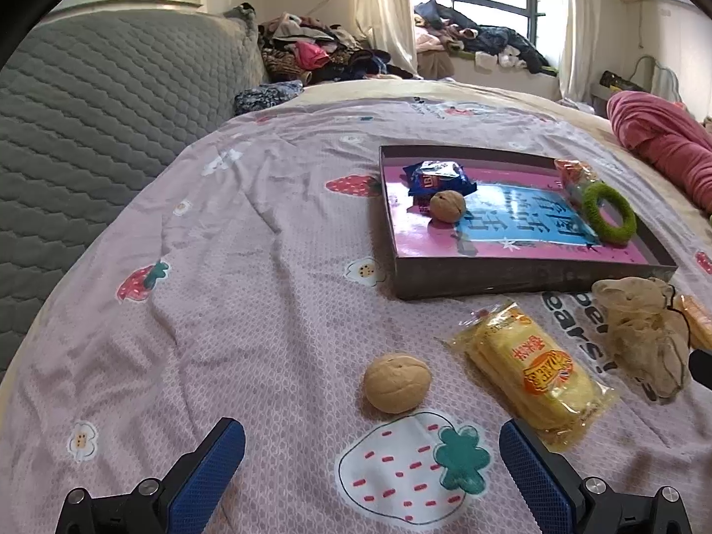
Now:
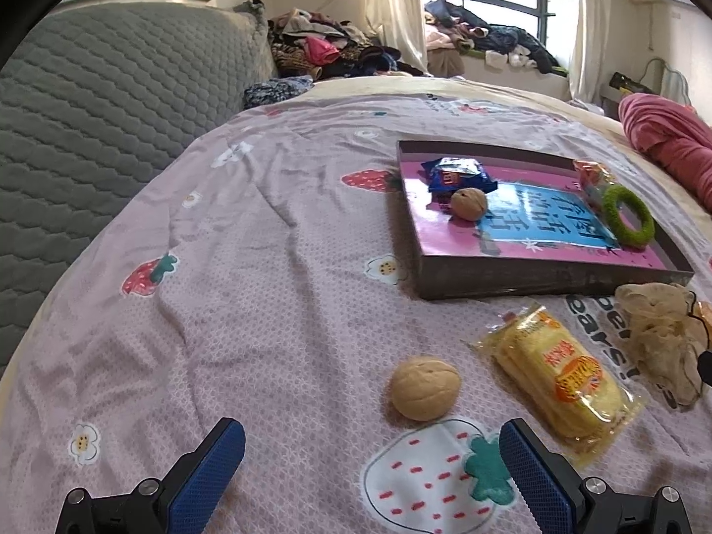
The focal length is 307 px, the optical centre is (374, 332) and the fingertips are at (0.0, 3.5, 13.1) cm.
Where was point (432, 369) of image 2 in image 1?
[402, 364]
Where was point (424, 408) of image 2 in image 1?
[394, 401]
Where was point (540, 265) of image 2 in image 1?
[517, 263]
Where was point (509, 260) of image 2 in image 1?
[485, 260]
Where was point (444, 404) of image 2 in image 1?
[413, 397]
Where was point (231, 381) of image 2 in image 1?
[219, 378]
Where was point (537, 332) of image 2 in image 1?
[507, 328]
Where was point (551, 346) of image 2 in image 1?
[520, 341]
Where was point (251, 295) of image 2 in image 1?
[237, 299]
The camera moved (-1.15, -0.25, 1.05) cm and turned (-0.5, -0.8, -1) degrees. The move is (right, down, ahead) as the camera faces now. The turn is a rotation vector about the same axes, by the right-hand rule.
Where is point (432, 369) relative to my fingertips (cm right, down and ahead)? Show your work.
Same point in image 1: (402, 364)
Lens distortion: small
Without the rotation = (402, 364) rotated by (0.5, 0.8, 1) degrees = (406, 362)
Shift in x = 406 - 432 = -26 px
Pixels from centre = 406 - 374 = 32 px
Depth = (focal length × move right - pixels from centre × move ahead) / shift = (307 × (-1.15) - 32 × 1.05) / (-26) = (-353.05 - 33.6) / (-26) = -386.65 / (-26) = 14.9 cm
Right of the camera = (x - centre x) × depth / focal length = (432 - 374) × 14.9 / 307 = 2.8 cm
Down from the camera = (y - centre y) × depth / focal length = (369 - 332) × 14.9 / 307 = 1.8 cm
From the fingertips = (right, down, depth) - fingertips = (2.8, 1.8, 14.9) - (0.0, 3.5, 13.1) = (2.8, -1.7, 1.8) cm
If I closed now, would that point be between the fingertips? no
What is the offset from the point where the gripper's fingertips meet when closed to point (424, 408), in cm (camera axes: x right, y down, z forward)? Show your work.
Same point in image 1: (394, 401)
Lens distortion: small
Without the rotation = (394, 401) rotated by (0.5, 0.8, 1) degrees = (397, 399)
Shift in x = 397 - 424 = -27 px
Pixels from centre = 397 - 374 = 23 px
Depth = (focal length × move right - pixels from centre × move ahead) / shift = (307 × (-1.15) - 23 × 1.05) / (-27) = (-353.05 - 24.15) / (-27) = -377.2 / (-27) = 14.0 cm
Right of the camera = (x - centre x) × depth / focal length = (424 - 374) × 14.0 / 307 = 2.3 cm
Down from the camera = (y - centre y) × depth / focal length = (408 - 332) × 14.0 / 307 = 3.5 cm
From the fingertips = (right, down, depth) - fingertips = (2.3, 3.5, 14.0) - (0.0, 3.5, 13.1) = (2.3, 0.0, 0.9) cm
If I closed now, would that point be between the fingertips? maybe
